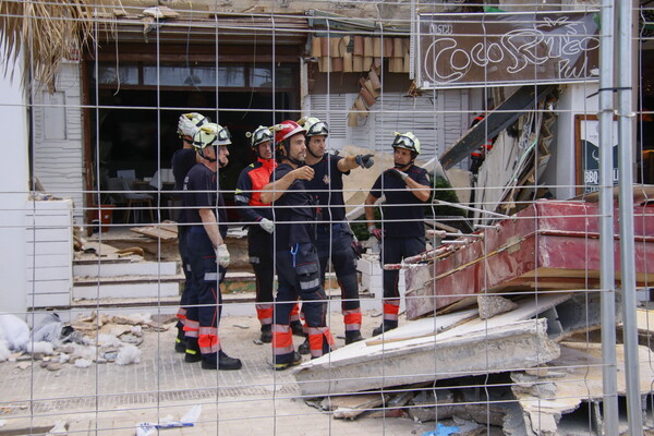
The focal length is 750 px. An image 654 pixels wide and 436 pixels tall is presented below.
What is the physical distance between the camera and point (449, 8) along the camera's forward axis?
1095 centimetres

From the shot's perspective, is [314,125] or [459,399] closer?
[459,399]

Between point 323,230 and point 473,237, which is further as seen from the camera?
point 323,230

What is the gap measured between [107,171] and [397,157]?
299 inches

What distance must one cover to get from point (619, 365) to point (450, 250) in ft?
4.76

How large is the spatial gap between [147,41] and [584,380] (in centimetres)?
785

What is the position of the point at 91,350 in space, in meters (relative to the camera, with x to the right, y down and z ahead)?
(-2.04, 1.14, 6.46)

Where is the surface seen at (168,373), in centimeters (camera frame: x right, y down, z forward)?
(-125, 122, 589)

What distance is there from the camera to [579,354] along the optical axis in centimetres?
467

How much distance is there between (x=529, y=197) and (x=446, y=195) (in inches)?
41.8

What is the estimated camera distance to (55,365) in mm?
6062

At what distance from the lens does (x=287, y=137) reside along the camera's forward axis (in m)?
5.80

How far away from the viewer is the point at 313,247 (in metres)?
5.70

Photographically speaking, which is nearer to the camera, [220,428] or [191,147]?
[220,428]

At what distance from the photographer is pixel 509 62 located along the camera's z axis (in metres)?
8.58

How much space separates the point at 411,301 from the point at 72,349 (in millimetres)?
2961

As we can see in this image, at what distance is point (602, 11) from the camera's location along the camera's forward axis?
3441 mm

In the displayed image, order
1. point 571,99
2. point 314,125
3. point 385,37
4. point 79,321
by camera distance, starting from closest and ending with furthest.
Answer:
point 314,125
point 79,321
point 571,99
point 385,37

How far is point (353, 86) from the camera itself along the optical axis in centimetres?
1084

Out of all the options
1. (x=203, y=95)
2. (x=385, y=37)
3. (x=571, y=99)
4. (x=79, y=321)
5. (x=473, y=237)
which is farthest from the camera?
(x=203, y=95)

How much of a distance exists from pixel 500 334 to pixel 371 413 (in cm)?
101

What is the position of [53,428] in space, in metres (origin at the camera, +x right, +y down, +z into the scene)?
(-1.58, 1.22, 4.34)

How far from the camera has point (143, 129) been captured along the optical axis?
1429 cm
